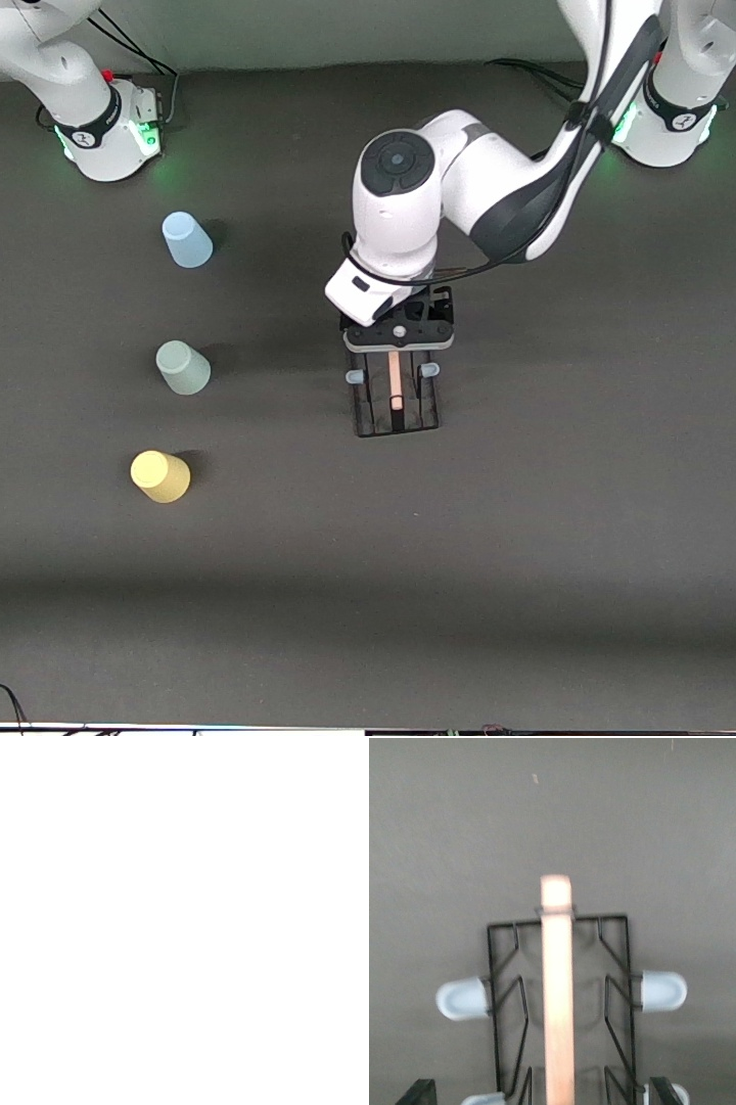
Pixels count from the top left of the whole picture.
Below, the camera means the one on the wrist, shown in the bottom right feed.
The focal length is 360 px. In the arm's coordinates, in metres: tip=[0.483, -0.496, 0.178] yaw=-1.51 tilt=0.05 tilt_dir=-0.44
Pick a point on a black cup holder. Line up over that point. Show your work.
Black cup holder: pixel (630, 1017)
Where the gripper would land: (544, 1093)
Offset right in the image ≈ 0.075 m
Offset up in the image ≈ 0.003 m
Image right, in the arm's axes = (cos(yaw), sin(yaw)) = (cos(-1.51), sin(-1.51)) = (0.061, -0.998)
Image up, in the arm's axes = (-sin(yaw), cos(yaw)) = (0.998, 0.061)
Move = offset right * image right + offset up * image up = 0.075 * (0.061, -0.998) + 0.003 * (0.998, 0.061) = (0.008, -0.075) m
Goal = tip + move = (0.483, -0.496) + (0.008, -0.075) = (0.491, -0.571) m
Length of the move = sqrt(0.008^2 + (-0.075)^2) = 0.075 m
Lined up before the move (within 0.02 m)? 0.075 >= 0.02, so no
